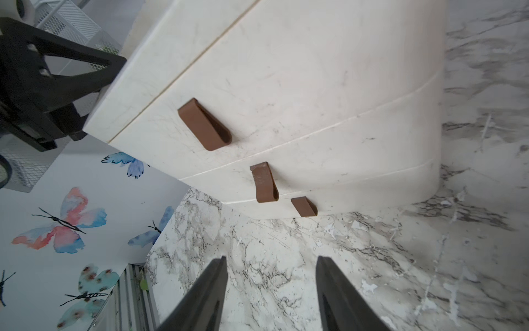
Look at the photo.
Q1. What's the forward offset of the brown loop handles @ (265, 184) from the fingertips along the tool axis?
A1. 8.1 cm

